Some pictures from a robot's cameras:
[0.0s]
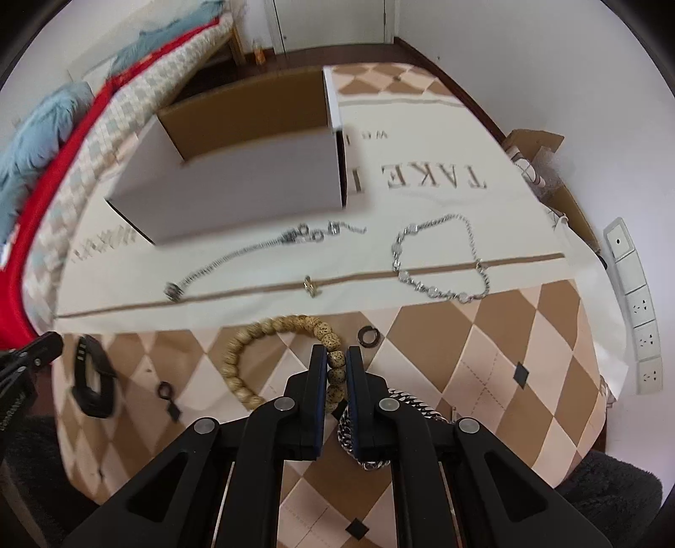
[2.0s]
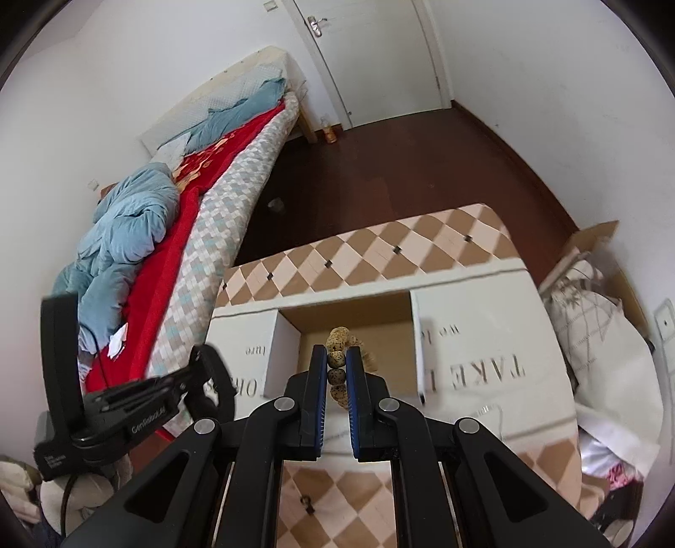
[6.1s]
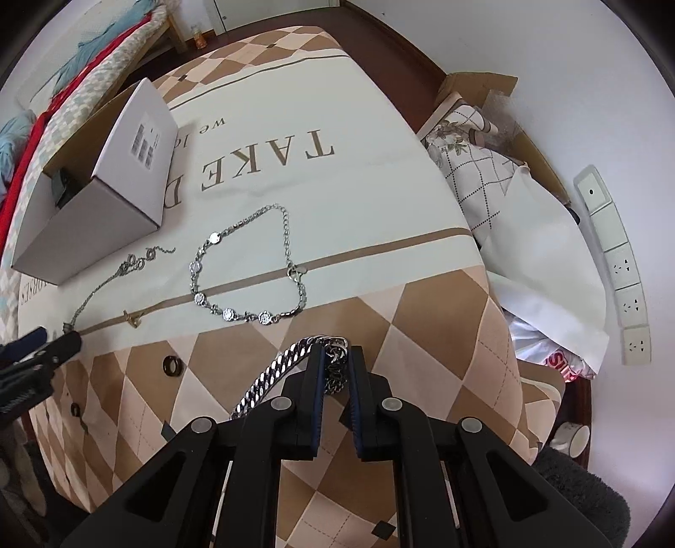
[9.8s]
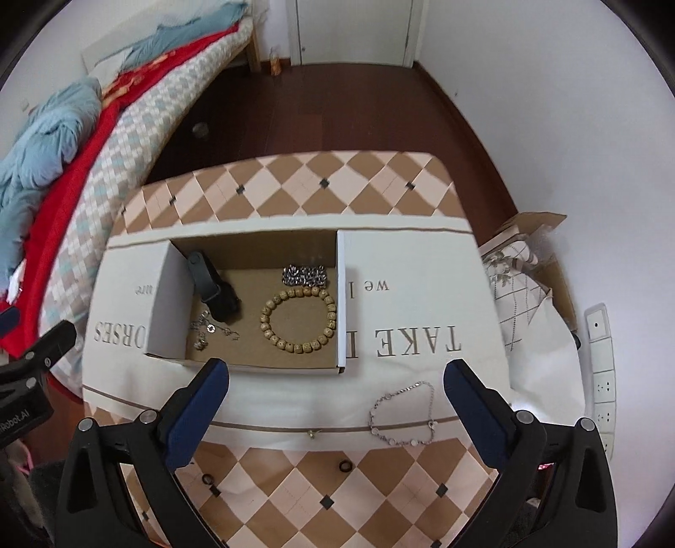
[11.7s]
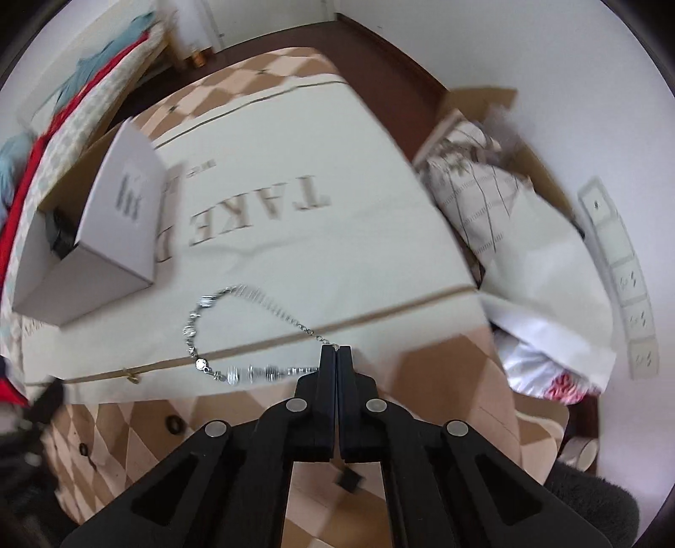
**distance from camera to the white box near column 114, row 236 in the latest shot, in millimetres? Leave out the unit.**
113

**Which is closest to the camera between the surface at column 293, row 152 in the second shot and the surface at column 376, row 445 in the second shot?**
surface at column 376, row 445 in the second shot

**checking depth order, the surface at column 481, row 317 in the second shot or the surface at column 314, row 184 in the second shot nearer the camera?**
surface at column 481, row 317 in the second shot

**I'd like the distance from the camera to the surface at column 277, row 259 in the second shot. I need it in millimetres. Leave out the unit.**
511

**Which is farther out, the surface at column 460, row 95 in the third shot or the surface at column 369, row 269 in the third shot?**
surface at column 460, row 95 in the third shot

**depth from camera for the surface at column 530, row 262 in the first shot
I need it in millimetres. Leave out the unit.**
166

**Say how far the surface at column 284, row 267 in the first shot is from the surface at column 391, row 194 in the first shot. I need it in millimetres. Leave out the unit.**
101

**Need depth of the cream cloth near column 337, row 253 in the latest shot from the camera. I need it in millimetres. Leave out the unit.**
147

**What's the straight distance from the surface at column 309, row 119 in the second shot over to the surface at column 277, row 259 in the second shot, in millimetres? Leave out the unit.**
1846

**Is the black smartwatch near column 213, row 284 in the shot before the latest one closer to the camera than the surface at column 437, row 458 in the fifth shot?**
no

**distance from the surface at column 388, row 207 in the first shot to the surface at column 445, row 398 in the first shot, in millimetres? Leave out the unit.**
142

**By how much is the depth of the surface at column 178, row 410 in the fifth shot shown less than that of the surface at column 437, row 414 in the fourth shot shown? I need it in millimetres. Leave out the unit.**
103

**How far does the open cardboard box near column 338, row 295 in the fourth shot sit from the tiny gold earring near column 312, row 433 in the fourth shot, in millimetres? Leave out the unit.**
141

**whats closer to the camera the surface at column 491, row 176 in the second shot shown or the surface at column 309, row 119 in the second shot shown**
surface at column 491, row 176 in the second shot shown

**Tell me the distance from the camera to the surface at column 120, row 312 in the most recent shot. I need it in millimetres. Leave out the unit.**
151

